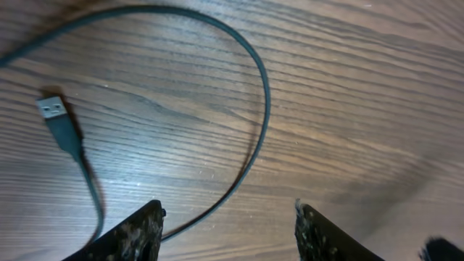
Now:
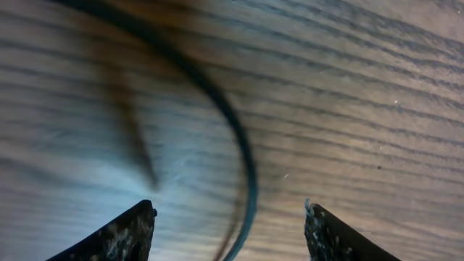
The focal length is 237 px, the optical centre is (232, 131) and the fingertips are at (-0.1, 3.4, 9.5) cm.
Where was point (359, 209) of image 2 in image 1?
[324, 129]
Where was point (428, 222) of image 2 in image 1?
[367, 139]
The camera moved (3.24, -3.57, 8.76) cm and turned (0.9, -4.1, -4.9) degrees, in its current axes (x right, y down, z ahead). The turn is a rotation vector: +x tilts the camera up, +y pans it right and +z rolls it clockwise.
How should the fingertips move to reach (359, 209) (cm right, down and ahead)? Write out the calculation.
Match in image 1: (324, 129)
Lens distortion: small
With the camera's turn undone = (324, 129) rotated by (-0.9, 4.1, 4.9) degrees = (344, 142)
Parallax in y = 142 - 209 = -67 px
Pixels from centre = 142 - 131 = 11 px
Depth = (focal length * move down - pixels from centre * move ahead) / parallax = (237 * (-3.57) - 11 * 8.76) / (-67) = (-846.09 - 96.36) / (-67) = -942.45 / (-67) = 14.1 cm
Right of the camera ≈ 7.6 cm
Down from the camera ≈ 4.8 cm
From the fingertips = (right, down, depth) - fingertips = (7.6, 4.8, 14.1) - (-0.1, 3.4, 9.5) = (7.7, 1.4, 4.6) cm
Would closing now pinch that exact spot? no
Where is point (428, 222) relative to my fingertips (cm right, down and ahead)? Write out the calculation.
Match in image 1: (367, 139)
Lens distortion: small
With the camera's turn undone = (367, 139) rotated by (-0.9, 4.1, 4.9) degrees = (389, 156)
Parallax in y = 156 - 222 = -66 px
Pixels from centre = 156 - 131 = 25 px
Depth = (focal length * move down - pixels from centre * move ahead) / parallax = (237 * (-3.57) - 25 * 8.76) / (-66) = (-846.09 - 219) / (-66) = -1065.09 / (-66) = 16.1 cm
Right of the camera ≈ 13.5 cm
Down from the camera ≈ 6.3 cm
From the fingertips = (right, down, depth) - fingertips = (13.5, 6.3, 16.1) - (-0.1, 3.4, 9.5) = (13.6, 2.9, 6.6) cm
Would closing now pinch that exact spot? no
